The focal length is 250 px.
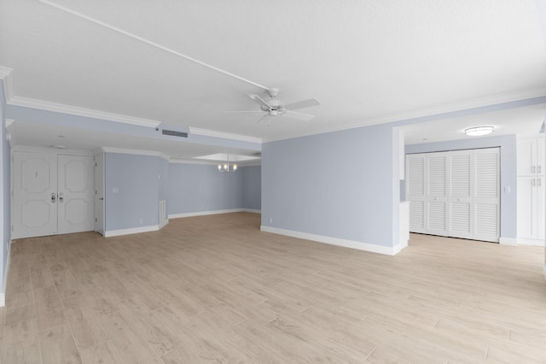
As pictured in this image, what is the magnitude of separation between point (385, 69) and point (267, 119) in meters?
2.50

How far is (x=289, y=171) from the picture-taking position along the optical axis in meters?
6.47

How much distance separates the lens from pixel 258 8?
1.82 metres

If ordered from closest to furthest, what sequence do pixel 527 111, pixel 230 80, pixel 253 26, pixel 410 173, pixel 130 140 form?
pixel 253 26 < pixel 230 80 < pixel 527 111 < pixel 130 140 < pixel 410 173

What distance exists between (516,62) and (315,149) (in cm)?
367

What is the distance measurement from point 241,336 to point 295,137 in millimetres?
4859

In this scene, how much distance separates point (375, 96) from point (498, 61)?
52.7 inches

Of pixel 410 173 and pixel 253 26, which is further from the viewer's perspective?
pixel 410 173

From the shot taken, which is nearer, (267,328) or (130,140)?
(267,328)

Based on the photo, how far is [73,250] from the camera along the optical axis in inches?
202

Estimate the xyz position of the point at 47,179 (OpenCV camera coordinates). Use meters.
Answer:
(-5.98, -0.06, 6.57)

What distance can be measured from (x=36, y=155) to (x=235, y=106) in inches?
236

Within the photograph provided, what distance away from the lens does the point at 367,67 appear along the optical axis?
8.96 ft

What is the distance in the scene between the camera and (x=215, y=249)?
526cm

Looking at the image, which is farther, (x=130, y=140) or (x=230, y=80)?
(x=130, y=140)

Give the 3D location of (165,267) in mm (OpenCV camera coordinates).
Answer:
(-1778, 1410, 4121)

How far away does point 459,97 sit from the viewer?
3662 mm

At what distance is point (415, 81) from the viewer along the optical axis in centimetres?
313

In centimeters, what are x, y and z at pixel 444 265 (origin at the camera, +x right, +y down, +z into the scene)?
(287, 139, 414)

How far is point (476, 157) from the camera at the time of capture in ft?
19.4

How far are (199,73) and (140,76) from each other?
2.38 ft

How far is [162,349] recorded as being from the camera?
6.72 ft

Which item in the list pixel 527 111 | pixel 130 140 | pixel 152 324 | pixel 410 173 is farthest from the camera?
pixel 410 173
